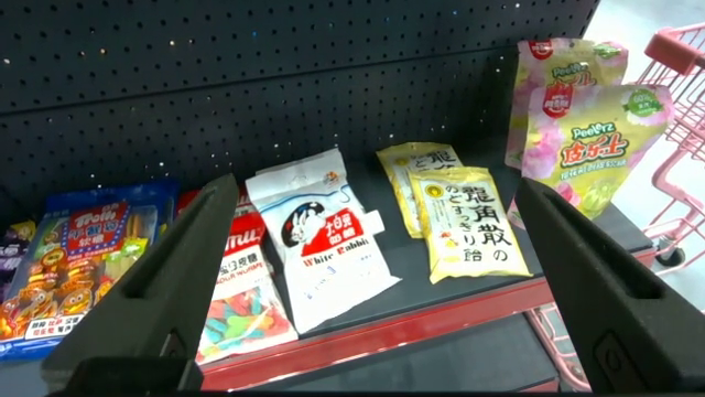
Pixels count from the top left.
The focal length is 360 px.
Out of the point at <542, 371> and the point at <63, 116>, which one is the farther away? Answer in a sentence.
The farther one is the point at <542, 371>.
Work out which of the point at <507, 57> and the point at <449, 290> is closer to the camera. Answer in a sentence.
The point at <449, 290> is the nearer one.
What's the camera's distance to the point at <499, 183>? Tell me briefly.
Approximately 22.6 inches.
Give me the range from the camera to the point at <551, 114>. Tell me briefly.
Estimated at 17.0 inches.
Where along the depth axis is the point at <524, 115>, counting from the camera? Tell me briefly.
About 21.7 inches from the camera.
